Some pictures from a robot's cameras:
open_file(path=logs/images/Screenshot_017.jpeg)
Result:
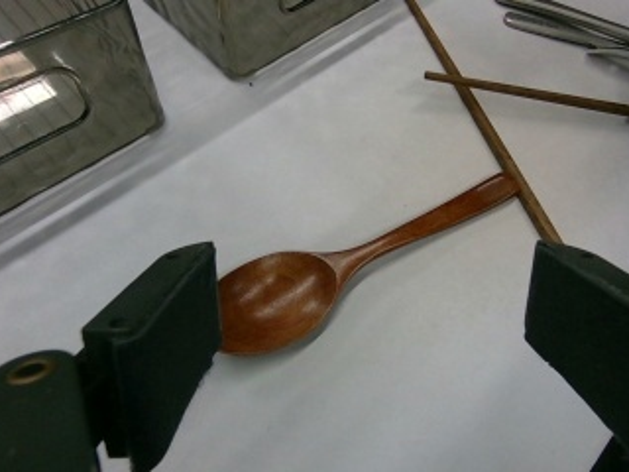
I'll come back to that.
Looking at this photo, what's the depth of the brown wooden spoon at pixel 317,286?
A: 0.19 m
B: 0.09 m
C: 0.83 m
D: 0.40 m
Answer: A
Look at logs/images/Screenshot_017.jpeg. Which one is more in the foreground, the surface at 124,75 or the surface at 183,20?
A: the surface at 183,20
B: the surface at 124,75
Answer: B
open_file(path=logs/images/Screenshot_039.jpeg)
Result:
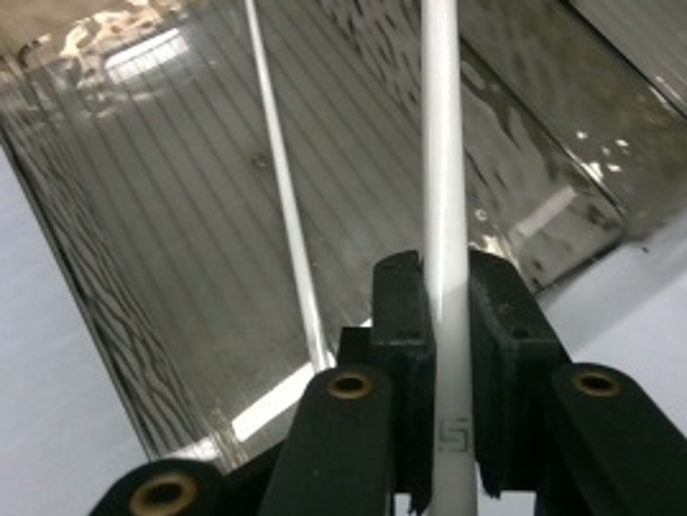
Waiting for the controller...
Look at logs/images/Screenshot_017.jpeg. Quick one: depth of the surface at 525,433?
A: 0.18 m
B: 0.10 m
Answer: A
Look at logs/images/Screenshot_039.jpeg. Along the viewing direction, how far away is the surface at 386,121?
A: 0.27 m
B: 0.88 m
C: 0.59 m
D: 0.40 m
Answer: A
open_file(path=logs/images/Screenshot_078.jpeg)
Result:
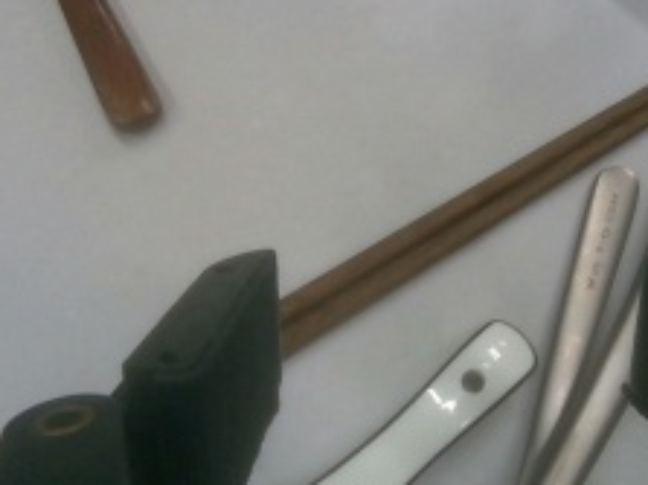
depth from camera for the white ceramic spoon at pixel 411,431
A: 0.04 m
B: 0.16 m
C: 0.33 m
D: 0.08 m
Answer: B
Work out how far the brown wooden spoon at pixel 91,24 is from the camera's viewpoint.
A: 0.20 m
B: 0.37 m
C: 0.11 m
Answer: A
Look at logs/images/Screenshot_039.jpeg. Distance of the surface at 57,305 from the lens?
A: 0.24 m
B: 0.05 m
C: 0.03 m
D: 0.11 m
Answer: A
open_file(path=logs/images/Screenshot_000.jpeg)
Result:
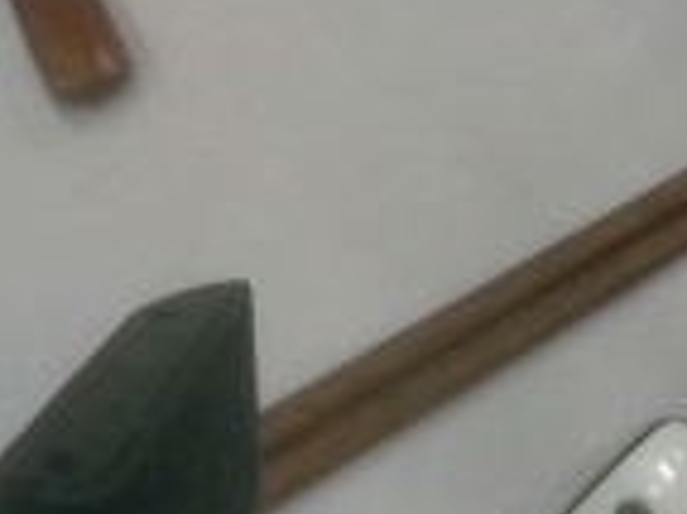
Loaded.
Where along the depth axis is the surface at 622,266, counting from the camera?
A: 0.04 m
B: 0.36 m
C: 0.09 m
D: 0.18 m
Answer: D
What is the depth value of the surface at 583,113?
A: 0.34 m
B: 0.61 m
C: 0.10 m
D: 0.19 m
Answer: D
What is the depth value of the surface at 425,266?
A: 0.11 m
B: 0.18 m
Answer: B
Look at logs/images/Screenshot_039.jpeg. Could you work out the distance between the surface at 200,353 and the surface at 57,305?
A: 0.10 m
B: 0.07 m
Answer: B
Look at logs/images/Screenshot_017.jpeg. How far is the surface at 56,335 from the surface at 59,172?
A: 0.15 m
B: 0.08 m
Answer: B
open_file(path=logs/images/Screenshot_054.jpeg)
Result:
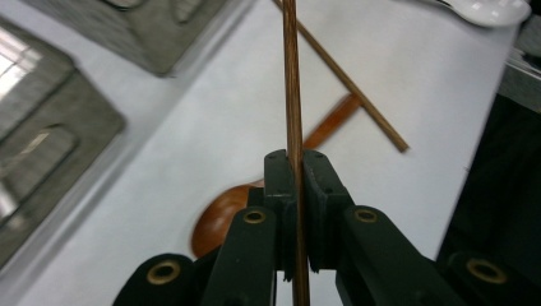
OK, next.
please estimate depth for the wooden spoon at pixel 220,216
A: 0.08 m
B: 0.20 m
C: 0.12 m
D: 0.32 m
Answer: B
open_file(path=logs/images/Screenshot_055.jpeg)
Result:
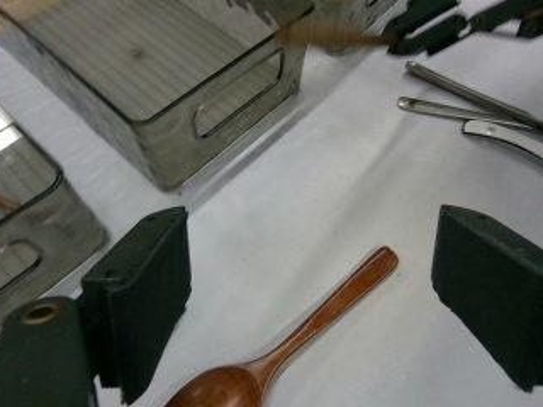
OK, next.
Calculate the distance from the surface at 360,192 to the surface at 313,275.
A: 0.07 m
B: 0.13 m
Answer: A
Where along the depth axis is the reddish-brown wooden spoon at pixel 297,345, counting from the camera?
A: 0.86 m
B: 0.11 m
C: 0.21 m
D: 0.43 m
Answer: C
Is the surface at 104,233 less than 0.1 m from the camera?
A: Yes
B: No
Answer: B
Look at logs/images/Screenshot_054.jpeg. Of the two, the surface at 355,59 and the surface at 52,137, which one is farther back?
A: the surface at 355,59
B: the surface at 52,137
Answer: A
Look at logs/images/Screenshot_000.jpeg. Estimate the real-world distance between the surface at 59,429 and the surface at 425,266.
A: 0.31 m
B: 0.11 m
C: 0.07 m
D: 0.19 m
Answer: B
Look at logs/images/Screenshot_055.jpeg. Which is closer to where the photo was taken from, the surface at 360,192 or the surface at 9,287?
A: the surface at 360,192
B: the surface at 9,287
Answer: B
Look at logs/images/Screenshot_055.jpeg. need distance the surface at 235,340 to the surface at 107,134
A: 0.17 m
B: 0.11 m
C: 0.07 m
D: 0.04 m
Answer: A
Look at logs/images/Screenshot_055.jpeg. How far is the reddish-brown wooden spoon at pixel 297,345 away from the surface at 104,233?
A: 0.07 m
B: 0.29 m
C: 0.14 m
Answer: C
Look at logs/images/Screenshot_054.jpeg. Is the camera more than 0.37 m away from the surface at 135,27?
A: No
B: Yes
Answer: A
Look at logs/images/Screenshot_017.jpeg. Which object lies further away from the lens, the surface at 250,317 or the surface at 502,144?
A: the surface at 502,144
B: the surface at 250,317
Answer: A
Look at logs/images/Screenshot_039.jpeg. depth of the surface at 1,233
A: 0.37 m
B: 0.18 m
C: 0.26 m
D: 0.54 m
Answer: C
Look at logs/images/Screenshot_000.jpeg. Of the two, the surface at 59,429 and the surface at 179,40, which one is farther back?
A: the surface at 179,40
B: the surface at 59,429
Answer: A
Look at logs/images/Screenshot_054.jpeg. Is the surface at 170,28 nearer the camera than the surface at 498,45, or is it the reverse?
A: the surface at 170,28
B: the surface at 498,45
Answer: A
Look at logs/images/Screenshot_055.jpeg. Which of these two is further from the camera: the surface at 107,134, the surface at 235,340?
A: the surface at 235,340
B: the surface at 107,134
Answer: B
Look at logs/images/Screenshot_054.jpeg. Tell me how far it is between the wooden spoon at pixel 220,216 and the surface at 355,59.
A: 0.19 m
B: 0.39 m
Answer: A
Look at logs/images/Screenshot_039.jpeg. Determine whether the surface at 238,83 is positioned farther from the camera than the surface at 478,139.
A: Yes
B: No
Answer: A
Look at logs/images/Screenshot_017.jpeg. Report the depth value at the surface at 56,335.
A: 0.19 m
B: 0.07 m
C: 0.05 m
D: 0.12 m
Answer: A
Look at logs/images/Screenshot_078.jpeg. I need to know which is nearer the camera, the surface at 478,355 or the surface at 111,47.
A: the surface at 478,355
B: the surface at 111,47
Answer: A
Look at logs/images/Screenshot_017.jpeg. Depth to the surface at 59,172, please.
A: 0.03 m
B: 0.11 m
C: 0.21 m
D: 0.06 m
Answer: C
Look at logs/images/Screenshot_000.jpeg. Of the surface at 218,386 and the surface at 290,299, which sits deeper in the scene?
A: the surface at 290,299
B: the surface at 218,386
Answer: A
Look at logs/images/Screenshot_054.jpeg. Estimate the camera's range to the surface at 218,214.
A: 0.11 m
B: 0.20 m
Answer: B
